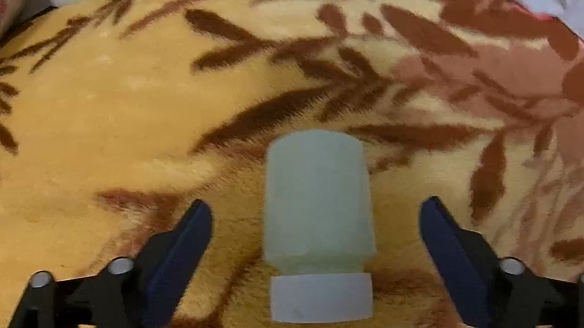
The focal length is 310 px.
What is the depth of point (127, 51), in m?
0.203
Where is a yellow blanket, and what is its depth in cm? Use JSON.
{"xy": [86, 124], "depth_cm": 16.5}
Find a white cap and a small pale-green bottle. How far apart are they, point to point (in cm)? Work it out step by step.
White cap: pixel (320, 297), depth ≈ 8.8 cm
Small pale-green bottle: pixel (318, 199), depth ≈ 10.3 cm
Gap across the image ≈ 2.9 cm
Depth gap = 10.3 - 8.8 = 1.5 cm
Total distance = sqrt(gap across the image^2 + depth gap^2) = sqrt(2.9^2 + 1.5^2) = 3.3 cm
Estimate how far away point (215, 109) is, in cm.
17.1
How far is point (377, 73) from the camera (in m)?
0.188
